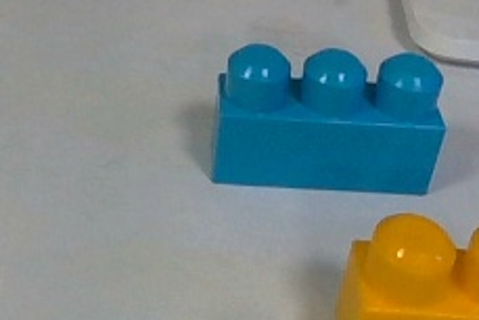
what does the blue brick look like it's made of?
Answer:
it looks like shiny plastic.
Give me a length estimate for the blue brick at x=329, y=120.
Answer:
0.097 meters
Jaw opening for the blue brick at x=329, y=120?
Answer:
0.063 meters
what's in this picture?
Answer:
a blue toy brick with rounded studs sits on a pale surface, with part of a yellow-orange one at the lower right and the corner of something white at the upper right.
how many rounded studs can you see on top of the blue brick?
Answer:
you can see three studs on it.
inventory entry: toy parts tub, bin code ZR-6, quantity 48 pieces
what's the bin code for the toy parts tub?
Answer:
it's ZR-6
